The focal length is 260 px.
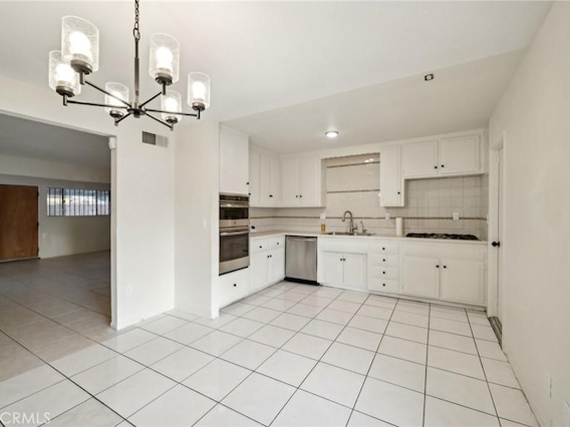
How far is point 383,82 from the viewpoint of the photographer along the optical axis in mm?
2188

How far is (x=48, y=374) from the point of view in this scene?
2.07m

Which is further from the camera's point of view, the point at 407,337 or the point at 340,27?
the point at 407,337

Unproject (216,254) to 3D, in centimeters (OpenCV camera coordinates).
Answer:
(-86, 51, 319)

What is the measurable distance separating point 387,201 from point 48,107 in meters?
4.30

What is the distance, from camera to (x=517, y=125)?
2004mm

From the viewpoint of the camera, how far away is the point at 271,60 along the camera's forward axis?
1.98m

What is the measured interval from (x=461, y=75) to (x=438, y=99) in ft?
1.50

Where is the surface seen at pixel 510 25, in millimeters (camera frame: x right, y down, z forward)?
(1382, -1154, 1572)

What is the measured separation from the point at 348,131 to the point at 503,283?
95.8 inches

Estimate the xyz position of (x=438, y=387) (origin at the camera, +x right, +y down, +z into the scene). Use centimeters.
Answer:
(113, 128, 189)

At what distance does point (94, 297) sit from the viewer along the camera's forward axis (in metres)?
3.96

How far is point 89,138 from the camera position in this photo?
449 centimetres

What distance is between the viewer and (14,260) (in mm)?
6567

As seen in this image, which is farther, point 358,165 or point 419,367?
point 358,165

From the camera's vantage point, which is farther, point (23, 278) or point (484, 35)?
point (23, 278)

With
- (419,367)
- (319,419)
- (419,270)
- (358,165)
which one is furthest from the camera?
(358,165)

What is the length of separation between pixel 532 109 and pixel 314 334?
101 inches

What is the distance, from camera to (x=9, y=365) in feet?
7.18

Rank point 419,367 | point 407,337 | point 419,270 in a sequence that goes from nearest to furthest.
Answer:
1. point 419,367
2. point 407,337
3. point 419,270

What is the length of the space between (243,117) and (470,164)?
312 cm

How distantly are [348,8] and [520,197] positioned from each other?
1778mm

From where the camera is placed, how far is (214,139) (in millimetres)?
3176
